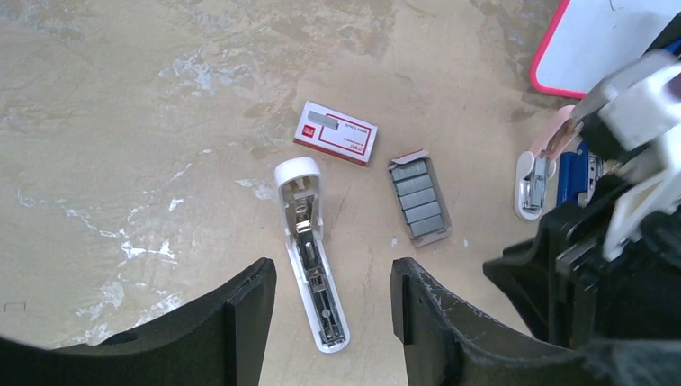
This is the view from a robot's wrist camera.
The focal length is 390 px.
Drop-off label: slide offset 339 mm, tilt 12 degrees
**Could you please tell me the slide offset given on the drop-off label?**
The slide offset on the label is 339 mm.

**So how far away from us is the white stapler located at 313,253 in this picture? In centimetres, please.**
roughly 29.9cm

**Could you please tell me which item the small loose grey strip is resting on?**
On the red and white box.

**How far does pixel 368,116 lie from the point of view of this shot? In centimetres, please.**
roughly 36.9cm

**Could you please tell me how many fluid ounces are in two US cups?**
16 US fluid ounces.

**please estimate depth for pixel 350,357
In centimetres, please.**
roughly 32.7cm

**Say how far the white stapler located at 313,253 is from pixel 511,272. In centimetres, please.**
roughly 14.3cm

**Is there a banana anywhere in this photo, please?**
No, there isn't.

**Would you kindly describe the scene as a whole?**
A worn, beige surface with pale scuffs holds an open white stapler, a red and white box and an open tray of grey staple strips. More items, including a pink-edged white board and a pink and white stapler, sit toward the right. Dark gripper fingers reach in from the bottom, and a blurry black and white object fills part of the right side.

